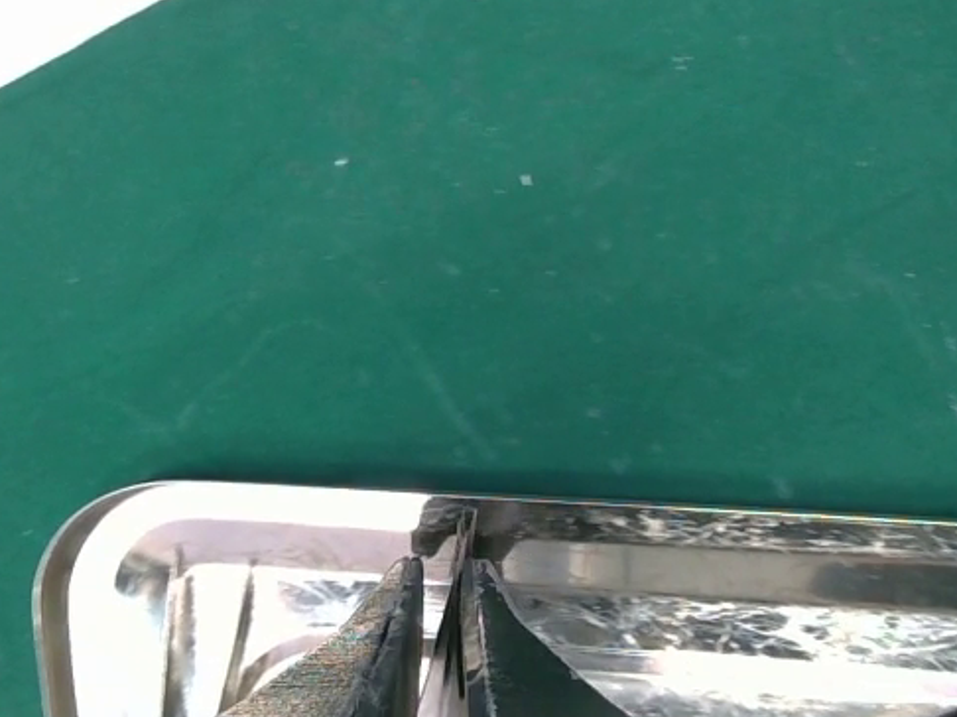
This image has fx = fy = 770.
The lateral shift required before the jaws line up with the small shiny rectangular steel tray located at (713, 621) is 5.2 cm right.
